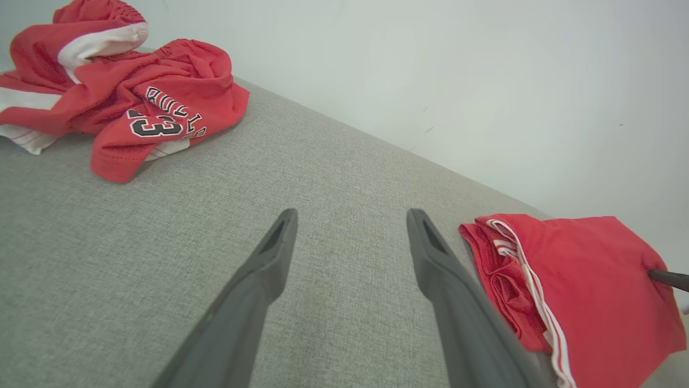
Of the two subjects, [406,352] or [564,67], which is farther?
[564,67]

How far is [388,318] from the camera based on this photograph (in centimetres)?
19.1

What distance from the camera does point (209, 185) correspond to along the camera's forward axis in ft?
0.70

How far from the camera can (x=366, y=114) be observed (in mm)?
597

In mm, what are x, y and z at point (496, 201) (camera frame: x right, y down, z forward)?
(231, 12, 416)

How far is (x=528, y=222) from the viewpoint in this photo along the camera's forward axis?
27.9 cm

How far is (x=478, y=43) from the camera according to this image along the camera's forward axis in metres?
0.50

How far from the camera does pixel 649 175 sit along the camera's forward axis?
2.072 ft

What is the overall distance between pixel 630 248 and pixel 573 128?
0.40 metres

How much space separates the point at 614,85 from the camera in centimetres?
52.5

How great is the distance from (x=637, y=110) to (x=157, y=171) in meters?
0.86

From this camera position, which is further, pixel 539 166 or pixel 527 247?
pixel 539 166

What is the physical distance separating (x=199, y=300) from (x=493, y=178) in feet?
2.25

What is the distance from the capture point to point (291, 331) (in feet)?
0.54

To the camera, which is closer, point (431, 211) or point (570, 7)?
point (431, 211)

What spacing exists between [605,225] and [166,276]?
0.43 meters

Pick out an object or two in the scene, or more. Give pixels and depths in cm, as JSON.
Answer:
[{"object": "jersey", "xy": [118, 99], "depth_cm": 20.6}, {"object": "garment", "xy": [586, 287], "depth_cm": 24.8}]

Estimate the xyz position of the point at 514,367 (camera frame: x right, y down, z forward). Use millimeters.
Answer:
(34, 35, 54)
